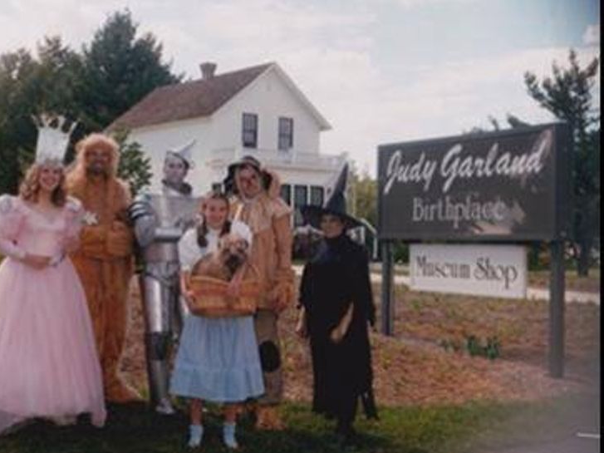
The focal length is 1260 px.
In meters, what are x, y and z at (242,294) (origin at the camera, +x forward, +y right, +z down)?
(5.08, -0.24, 0.27)

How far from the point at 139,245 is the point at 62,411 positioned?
0.74 metres

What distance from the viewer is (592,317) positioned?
5.83m

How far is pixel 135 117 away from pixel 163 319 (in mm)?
844

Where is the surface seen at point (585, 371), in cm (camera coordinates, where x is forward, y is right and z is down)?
(585, 130, 67)

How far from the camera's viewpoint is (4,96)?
5.15 meters

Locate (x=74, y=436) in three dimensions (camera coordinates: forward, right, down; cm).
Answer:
(508, -92, 85)

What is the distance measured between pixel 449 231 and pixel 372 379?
0.82 meters

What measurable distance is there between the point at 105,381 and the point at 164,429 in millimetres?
310

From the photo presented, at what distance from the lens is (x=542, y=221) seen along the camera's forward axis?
18.4 feet

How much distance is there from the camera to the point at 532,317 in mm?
5664

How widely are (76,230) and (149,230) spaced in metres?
0.30

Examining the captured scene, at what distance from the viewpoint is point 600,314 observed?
589 centimetres

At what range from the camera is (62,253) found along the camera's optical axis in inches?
200

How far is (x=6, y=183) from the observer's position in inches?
201

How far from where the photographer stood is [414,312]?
18.4 feet

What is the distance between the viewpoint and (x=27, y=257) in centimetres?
505

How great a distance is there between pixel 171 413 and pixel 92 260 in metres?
0.71
